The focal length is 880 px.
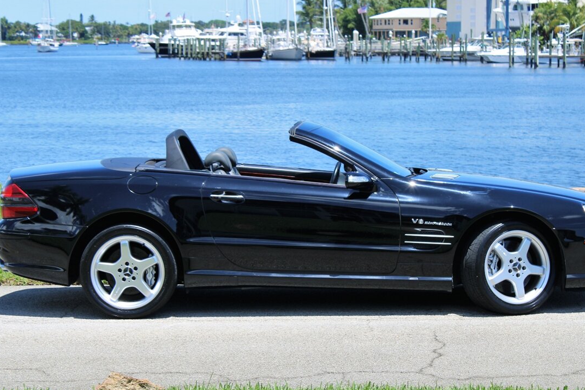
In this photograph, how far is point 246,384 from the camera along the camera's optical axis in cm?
485

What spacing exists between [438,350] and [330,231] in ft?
3.99

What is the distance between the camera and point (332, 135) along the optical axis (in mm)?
6590

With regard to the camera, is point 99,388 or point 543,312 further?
point 543,312

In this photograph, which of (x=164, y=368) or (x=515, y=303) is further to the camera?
(x=515, y=303)

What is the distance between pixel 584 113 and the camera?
143 feet

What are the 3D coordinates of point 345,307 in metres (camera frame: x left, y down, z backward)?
(-0.40, 0.86, -6.66)

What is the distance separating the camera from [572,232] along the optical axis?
627 cm

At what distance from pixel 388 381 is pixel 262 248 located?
1683mm

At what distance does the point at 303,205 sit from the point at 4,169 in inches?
823

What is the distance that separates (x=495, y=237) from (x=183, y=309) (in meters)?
2.39

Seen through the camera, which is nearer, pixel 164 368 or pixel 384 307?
pixel 164 368

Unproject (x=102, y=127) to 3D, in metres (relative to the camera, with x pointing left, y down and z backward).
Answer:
(8.25, -2.94, -38.49)

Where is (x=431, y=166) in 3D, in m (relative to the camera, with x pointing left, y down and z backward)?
(-3.85, -0.80, -24.31)

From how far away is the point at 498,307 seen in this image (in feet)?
20.6

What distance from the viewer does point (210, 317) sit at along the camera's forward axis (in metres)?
6.42

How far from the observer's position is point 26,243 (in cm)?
639

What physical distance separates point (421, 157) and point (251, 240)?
21.2m

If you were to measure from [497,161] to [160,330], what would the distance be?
68.6ft

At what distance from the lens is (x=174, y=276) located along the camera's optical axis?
20.6ft

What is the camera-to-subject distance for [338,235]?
20.5ft
